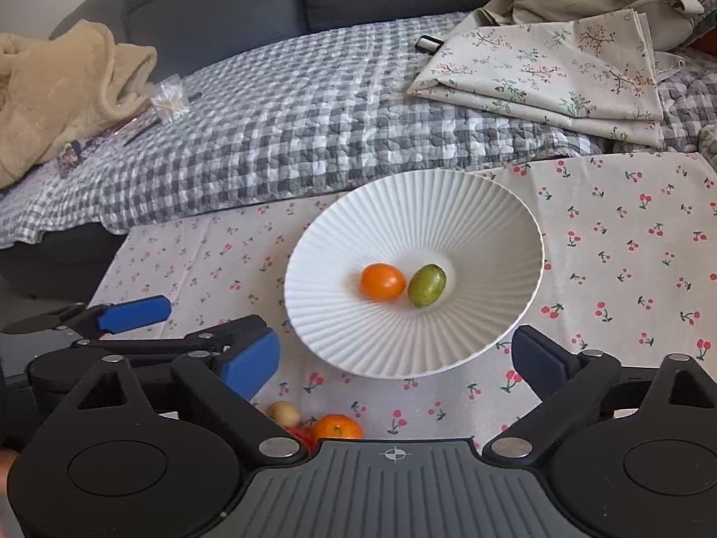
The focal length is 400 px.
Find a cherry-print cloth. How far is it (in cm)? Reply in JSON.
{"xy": [657, 267], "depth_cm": 28.9}
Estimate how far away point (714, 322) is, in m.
0.236
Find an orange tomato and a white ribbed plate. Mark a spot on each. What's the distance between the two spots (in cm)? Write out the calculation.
Orange tomato: at (382, 282), depth: about 32.9 cm
White ribbed plate: at (459, 222), depth: about 36.2 cm
Offset across the image: about 8.6 cm
Depth offset = 36.2 - 32.9 = 3.3 cm
Total distance = sqrt(offset across the image^2 + depth offset^2) = sqrt(8.6^2 + 3.3^2) = 9.2 cm
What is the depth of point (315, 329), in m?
0.300
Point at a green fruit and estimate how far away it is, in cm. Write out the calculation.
Location: (426, 284)
Opposite edges: (415, 304), (438, 266)
Apparent size = sqrt((438 - 415)^2 + (304 - 266)^2) = 44 px
Real size: about 3.7 cm
Depth = focal length * real size / apparent size = 400 * 3.7 / 44 = 33.6 cm
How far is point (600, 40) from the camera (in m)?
0.444
